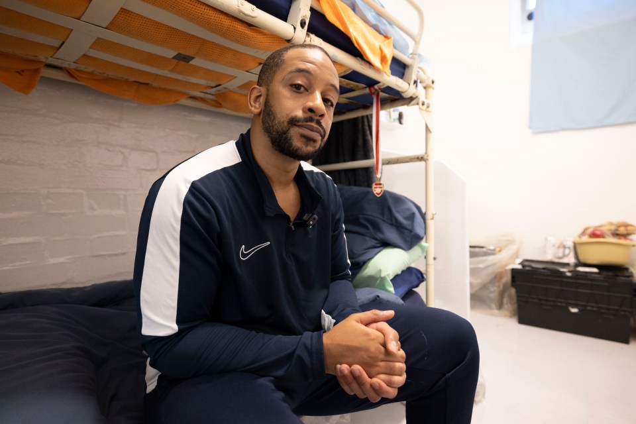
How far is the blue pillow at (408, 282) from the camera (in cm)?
159.7
